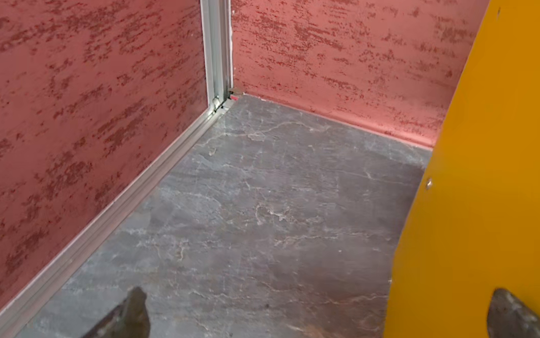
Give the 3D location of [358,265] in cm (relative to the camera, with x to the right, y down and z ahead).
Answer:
(9.7, 9.5, 37.6)

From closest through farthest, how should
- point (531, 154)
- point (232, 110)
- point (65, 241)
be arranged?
point (531, 154)
point (65, 241)
point (232, 110)

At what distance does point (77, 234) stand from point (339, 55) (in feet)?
1.342

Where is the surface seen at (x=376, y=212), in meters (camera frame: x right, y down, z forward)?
(0.134, 0.049, 0.423)

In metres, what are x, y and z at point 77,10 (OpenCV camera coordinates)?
(-0.186, -0.147, 0.348)

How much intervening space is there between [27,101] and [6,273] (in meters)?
0.161

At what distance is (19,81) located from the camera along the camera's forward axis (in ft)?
1.077

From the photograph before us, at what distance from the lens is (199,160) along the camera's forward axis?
484 millimetres

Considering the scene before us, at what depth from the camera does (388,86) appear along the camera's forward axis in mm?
508

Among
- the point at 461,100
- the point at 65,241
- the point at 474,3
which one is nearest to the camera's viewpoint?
the point at 461,100

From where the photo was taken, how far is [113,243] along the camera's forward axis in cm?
39.8

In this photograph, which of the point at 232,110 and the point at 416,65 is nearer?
the point at 416,65

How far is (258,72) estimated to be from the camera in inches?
23.44

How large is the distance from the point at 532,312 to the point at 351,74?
1.573 feet

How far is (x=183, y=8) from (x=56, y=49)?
19.7 centimetres

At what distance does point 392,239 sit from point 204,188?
0.234 metres

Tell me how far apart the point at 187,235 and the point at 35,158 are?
16.1 cm

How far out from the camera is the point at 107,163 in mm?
463

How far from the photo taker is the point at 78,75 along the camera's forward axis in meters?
0.378

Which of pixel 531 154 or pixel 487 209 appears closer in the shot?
pixel 531 154

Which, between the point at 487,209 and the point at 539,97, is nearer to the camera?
the point at 539,97

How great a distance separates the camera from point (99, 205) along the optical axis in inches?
18.82

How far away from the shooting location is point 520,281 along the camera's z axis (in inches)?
3.69
